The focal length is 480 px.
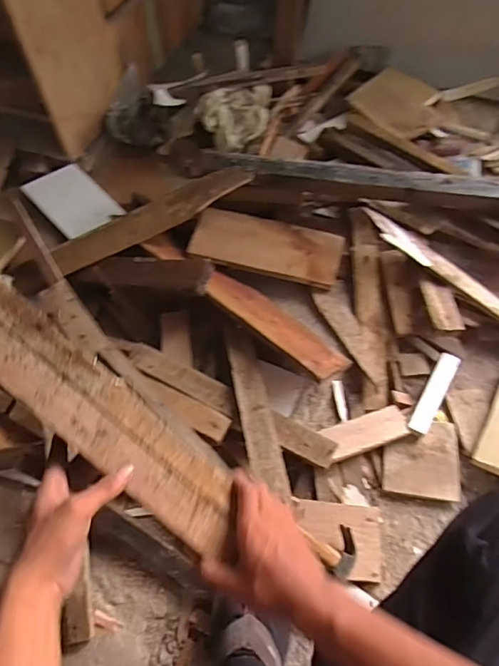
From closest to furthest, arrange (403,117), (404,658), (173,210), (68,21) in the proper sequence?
(404,658) → (173,210) → (68,21) → (403,117)

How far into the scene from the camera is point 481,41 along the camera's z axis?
4.108ft

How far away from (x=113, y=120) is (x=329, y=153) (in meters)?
0.538

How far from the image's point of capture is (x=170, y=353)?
2.822 ft

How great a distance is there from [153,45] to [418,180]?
2.797 feet

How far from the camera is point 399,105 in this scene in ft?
3.819

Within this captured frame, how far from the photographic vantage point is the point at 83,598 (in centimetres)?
64.9

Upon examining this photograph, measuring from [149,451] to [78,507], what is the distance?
0.283 feet

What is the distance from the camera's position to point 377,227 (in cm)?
92.3

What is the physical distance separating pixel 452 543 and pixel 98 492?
0.365 m

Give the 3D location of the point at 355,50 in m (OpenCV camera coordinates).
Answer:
(0.277, -0.738, 1.252)

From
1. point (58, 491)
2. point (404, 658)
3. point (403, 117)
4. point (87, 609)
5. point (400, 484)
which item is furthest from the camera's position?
point (403, 117)

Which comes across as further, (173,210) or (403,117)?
(403,117)

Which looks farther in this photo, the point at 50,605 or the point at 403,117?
the point at 403,117

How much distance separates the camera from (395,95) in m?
1.192

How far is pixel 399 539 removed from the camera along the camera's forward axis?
29.25 inches

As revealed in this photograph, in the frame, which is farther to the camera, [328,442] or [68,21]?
[68,21]

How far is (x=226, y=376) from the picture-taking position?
0.831m

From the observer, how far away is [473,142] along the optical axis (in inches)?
45.42

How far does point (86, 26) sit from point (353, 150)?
66.4 cm

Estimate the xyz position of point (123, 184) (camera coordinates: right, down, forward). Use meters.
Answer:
(-0.305, -0.360, 1.158)

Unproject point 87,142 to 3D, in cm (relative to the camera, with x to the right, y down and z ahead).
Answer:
(-40.1, -46.9, 118.2)

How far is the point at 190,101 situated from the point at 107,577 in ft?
3.261
